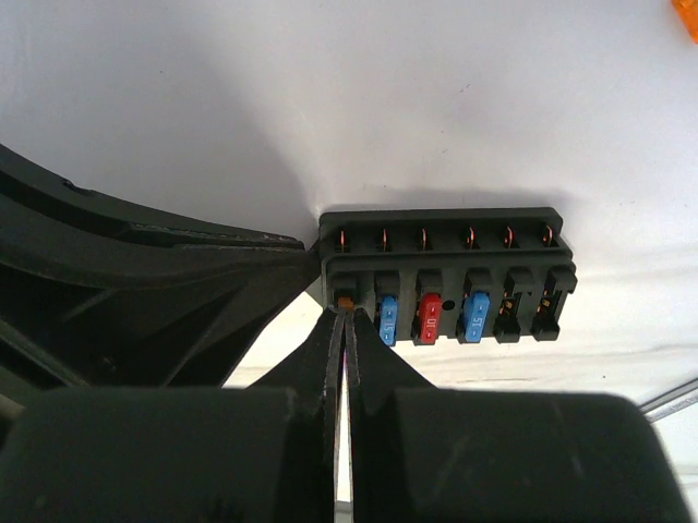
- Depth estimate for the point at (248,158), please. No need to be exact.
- approx. 151 millimetres
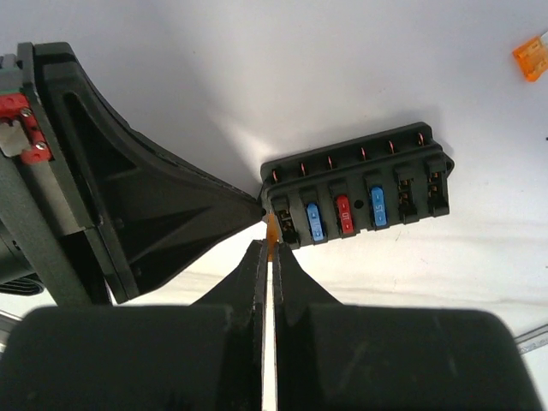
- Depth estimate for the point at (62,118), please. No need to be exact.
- approx. 101 millimetres
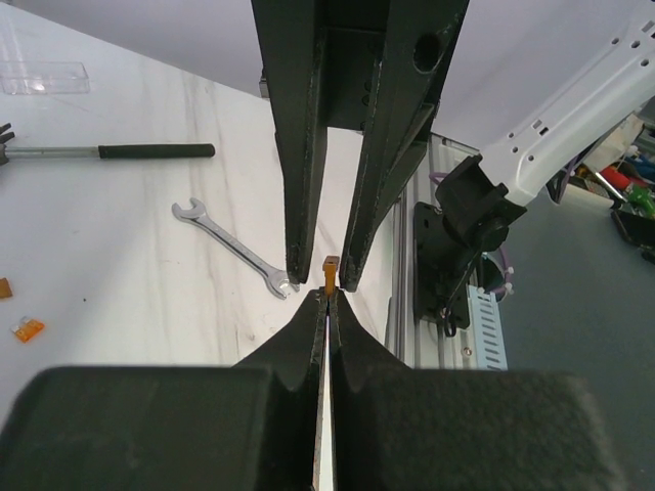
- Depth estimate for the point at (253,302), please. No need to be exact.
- approx. 417 millimetres
